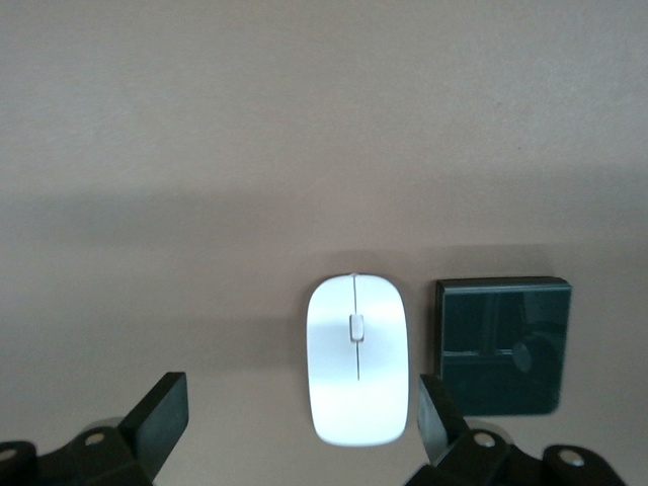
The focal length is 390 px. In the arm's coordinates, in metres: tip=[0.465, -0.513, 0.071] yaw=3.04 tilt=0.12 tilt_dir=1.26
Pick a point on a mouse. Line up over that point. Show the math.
Mouse: pixel (356, 326)
Going straight down, the gripper lands at: (310, 340)
Offset right in the image ≈ 0.025 m
Offset up in the image ≈ 0.008 m
Image right, in the arm's axes = (cos(yaw), sin(yaw)) = (cos(3.04), sin(3.04)) = (-0.995, 0.101)
Image up, in the arm's axes = (-sin(yaw), cos(yaw)) = (-0.101, -0.995)
Move = offset right * image right + offset up * image up = 0.025 * (-0.995, 0.101) + 0.008 * (-0.101, -0.995) = (-0.026, -0.005) m
New position = tip + move = (0.465, -0.513) + (-0.026, -0.005) = (0.439, -0.518) m
Distance to move = sqrt((-0.026)^2 + (-0.005)^2) = 0.026 m
Lined up already (within 0.02 m)? 0.026 >= 0.02, so no
